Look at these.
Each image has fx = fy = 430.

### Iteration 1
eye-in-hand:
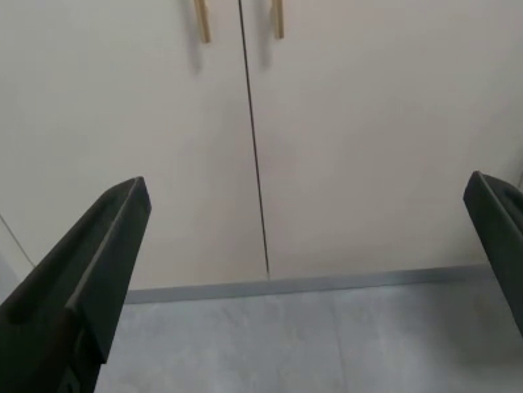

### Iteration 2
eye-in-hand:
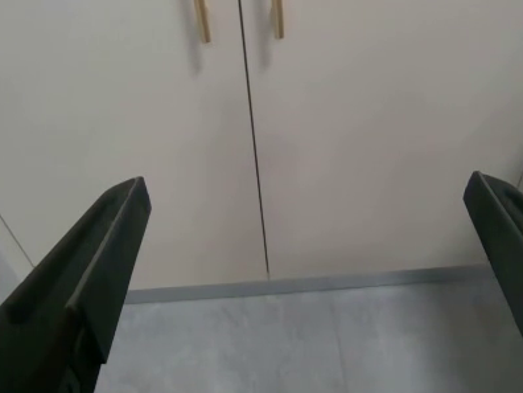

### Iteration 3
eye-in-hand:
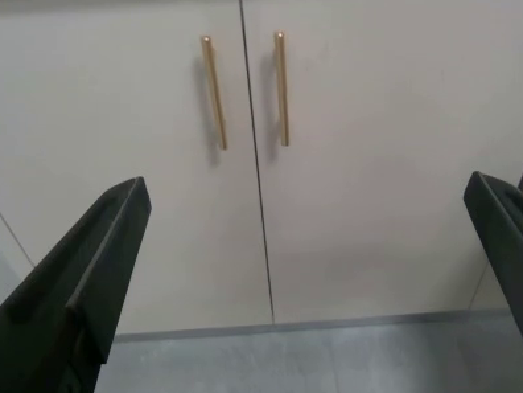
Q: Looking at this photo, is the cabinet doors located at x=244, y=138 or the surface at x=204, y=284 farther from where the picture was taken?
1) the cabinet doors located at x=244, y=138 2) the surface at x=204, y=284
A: 2) the surface at x=204, y=284
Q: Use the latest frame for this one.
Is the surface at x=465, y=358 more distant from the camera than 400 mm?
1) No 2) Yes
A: 2) Yes
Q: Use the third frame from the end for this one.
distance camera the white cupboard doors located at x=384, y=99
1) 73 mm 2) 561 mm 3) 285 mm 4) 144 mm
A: 2) 561 mm
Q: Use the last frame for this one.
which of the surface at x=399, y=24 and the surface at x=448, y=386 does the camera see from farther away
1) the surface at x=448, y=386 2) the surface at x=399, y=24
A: 1) the surface at x=448, y=386
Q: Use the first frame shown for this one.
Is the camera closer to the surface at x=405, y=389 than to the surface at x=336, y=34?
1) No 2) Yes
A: 1) No
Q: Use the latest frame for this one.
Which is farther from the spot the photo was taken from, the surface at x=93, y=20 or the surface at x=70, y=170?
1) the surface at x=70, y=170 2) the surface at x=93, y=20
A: 1) the surface at x=70, y=170
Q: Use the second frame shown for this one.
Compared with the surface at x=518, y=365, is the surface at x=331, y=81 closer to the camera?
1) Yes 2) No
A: 1) Yes
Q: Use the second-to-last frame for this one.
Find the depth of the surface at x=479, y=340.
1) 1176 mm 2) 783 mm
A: 2) 783 mm
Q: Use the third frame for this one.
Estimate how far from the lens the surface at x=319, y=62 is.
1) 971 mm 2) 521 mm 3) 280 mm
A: 2) 521 mm
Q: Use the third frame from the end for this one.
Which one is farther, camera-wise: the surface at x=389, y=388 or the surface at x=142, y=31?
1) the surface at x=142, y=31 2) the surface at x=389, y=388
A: 2) the surface at x=389, y=388
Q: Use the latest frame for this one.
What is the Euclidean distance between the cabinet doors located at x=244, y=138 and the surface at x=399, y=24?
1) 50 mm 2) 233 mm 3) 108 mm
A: 2) 233 mm
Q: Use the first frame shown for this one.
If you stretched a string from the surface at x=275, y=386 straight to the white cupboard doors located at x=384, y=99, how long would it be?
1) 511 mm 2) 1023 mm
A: 1) 511 mm
